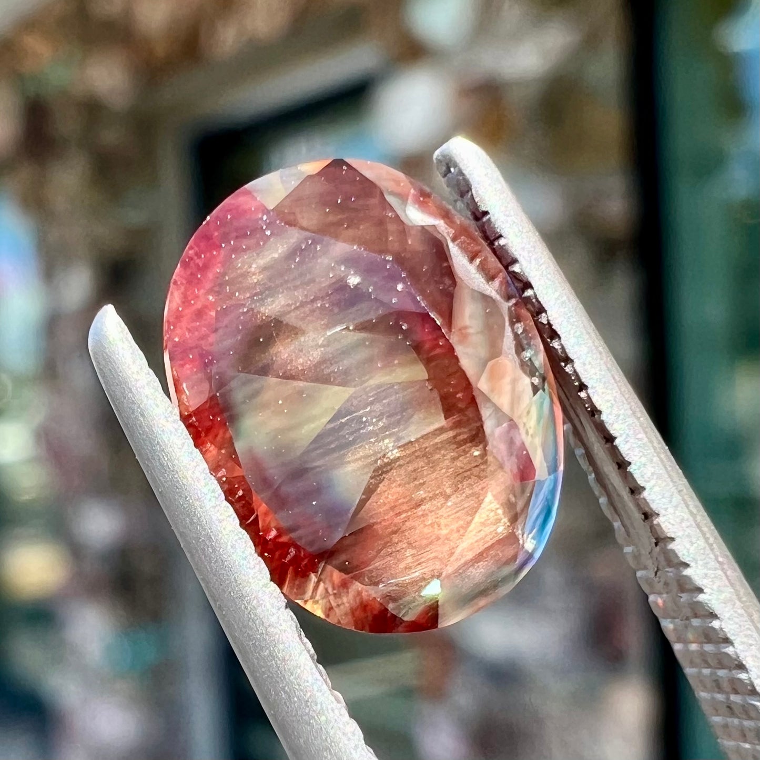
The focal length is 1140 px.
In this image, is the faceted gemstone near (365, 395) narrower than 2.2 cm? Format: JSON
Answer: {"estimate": true}
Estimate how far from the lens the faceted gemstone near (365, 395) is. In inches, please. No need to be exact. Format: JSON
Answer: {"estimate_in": 1}
